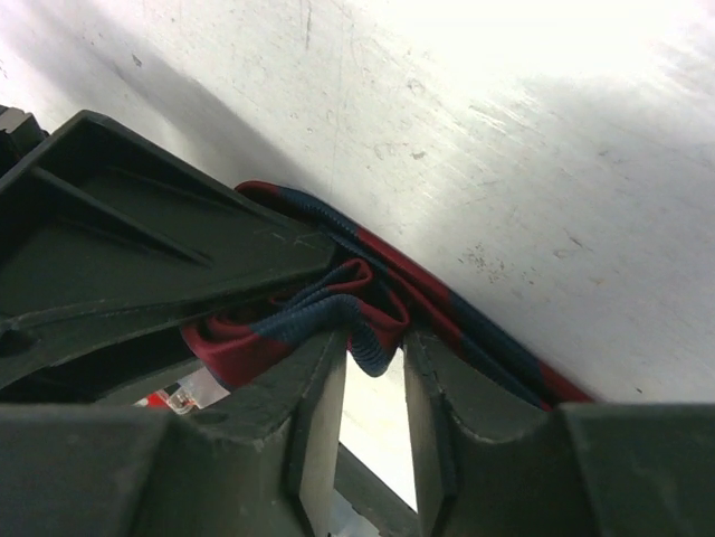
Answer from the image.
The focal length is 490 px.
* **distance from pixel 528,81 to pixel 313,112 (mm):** 59
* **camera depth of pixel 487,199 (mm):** 100
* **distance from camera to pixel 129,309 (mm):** 121
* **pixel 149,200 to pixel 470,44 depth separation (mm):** 61
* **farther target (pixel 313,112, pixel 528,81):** pixel 313,112
